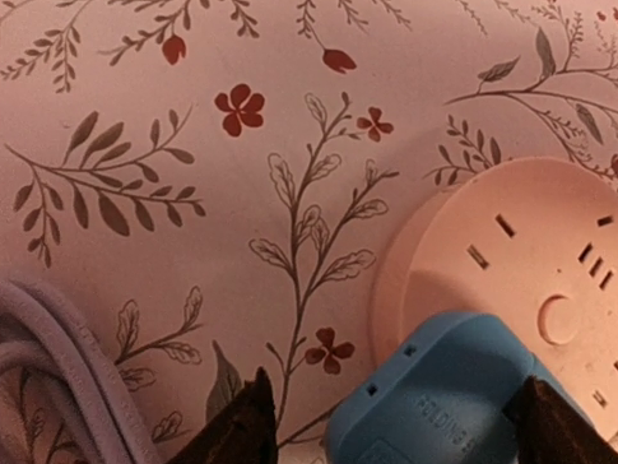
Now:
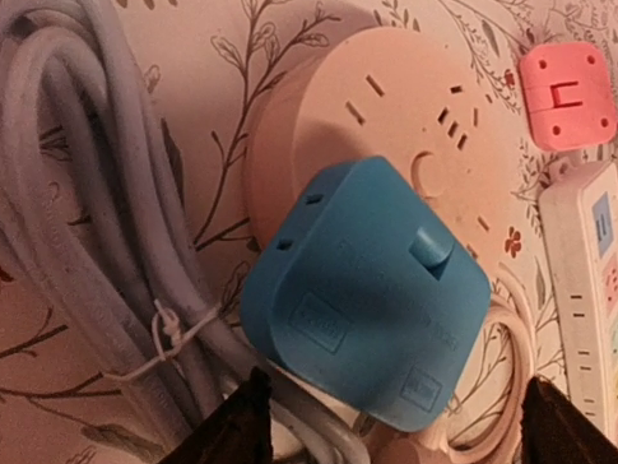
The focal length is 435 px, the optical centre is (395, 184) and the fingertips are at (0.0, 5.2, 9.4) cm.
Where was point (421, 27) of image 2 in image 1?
[500, 146]
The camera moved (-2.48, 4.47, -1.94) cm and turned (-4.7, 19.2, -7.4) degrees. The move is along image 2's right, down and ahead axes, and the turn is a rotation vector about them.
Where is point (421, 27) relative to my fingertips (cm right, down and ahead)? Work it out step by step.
Same point in image 1: (500, 146)
Lens distortion: too large to triangulate
Estimated depth ≈ 19.0 cm
Right of the camera ≈ 1.2 cm
Down from the camera ≈ -7.2 cm
Offset = (right, down, depth) - fingertips = (1.2, -7.2, 19.0) - (0.0, 5.2, 9.4) = (1.2, -12.4, 9.6) cm
Between the fingers? no
